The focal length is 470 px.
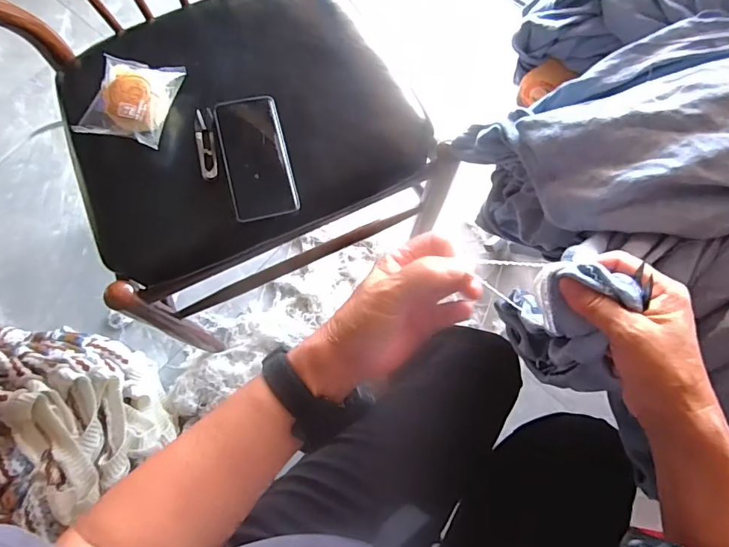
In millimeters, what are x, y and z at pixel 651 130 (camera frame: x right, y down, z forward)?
(233, -116, 385)

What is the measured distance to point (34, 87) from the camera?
1.062m

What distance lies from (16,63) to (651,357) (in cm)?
139.4

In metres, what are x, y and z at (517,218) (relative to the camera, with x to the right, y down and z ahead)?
(0.167, -0.061, 0.516)

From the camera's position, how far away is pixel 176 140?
58.5cm

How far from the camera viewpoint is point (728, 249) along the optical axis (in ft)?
1.279

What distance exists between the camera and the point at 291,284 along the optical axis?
94.6 centimetres

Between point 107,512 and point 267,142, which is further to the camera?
point 267,142

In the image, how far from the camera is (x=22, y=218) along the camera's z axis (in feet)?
3.296

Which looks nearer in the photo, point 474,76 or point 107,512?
point 107,512

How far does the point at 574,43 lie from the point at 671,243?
9.54 inches

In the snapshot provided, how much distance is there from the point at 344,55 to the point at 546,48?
251 mm

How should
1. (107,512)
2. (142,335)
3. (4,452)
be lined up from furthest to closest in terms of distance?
(142,335) → (4,452) → (107,512)

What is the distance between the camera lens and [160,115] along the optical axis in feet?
1.841

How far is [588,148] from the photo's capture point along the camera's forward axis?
0.409 metres

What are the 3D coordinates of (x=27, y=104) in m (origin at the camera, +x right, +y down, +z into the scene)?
(-0.777, -0.391, 1.060)

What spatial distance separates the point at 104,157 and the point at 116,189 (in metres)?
0.052

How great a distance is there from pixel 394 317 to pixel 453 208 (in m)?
0.691

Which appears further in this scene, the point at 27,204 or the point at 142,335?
the point at 27,204

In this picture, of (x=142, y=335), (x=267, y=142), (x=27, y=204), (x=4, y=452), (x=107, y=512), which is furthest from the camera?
(x=27, y=204)

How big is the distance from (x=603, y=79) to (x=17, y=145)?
1.195 metres

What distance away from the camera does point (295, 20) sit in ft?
2.057

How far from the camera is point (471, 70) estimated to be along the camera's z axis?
3.522 feet
